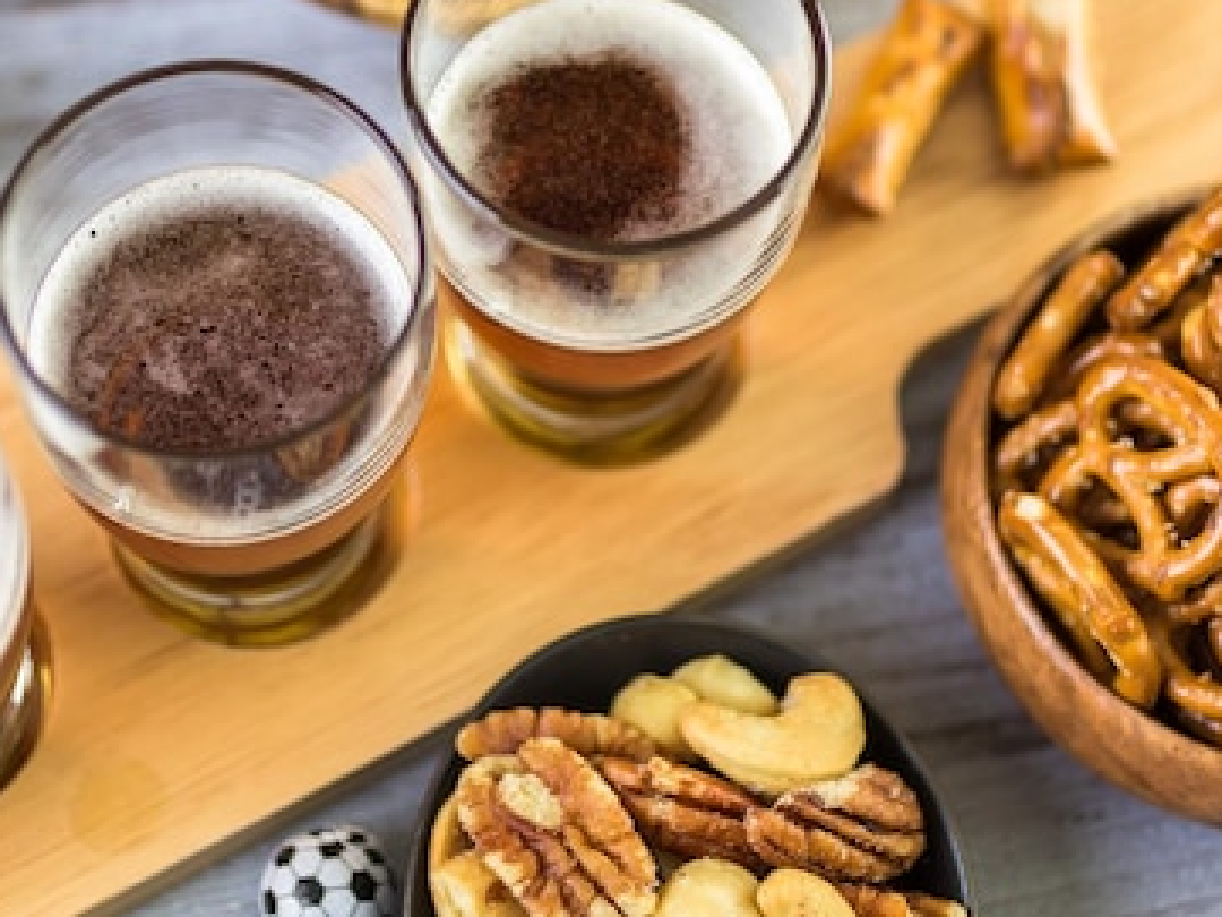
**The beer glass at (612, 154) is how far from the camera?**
23.2 in

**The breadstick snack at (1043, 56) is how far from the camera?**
25.6 in

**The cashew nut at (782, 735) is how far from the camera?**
22.5 in

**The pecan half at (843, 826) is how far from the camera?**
22.3 in

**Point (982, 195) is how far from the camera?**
25.7 in

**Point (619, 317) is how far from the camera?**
22.5 in

